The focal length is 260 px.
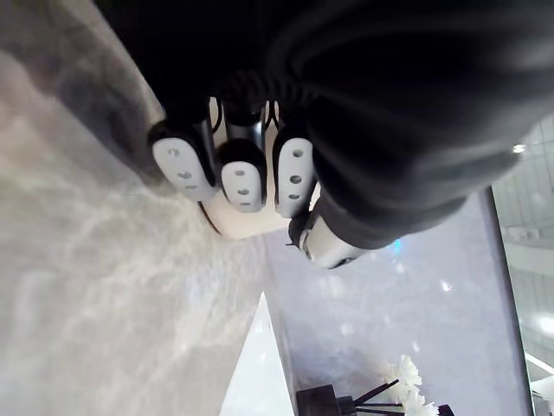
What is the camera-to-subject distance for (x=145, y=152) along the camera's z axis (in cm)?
11.4

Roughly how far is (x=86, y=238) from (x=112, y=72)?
0.216 ft

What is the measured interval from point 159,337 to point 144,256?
0.03 m

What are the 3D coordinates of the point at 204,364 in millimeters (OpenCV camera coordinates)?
(-41, 76, 138)

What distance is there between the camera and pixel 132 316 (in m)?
0.09

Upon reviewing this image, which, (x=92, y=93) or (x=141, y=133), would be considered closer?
(x=92, y=93)

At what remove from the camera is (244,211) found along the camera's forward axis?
10.9 cm

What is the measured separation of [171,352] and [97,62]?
0.11 m

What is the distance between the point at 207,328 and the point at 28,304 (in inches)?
3.95

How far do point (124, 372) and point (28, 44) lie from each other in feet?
0.31

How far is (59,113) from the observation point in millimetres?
74

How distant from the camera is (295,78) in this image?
0.226 feet

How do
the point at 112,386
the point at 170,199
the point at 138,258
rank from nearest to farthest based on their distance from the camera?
the point at 112,386
the point at 138,258
the point at 170,199

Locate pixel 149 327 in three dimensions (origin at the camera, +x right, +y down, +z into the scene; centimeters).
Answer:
(-5.0, 4.0, 9.8)

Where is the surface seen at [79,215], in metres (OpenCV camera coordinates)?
(-0.058, -0.001, 0.075)

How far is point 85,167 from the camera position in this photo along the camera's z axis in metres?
0.08

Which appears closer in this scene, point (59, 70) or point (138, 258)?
point (59, 70)

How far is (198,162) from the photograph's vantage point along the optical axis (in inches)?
3.45

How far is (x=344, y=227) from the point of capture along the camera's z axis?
0.09m

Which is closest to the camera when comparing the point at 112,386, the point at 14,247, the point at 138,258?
the point at 14,247

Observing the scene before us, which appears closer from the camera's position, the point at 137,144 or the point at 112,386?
the point at 112,386

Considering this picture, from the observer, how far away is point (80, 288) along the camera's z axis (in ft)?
0.24

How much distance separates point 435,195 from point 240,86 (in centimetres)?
6.1
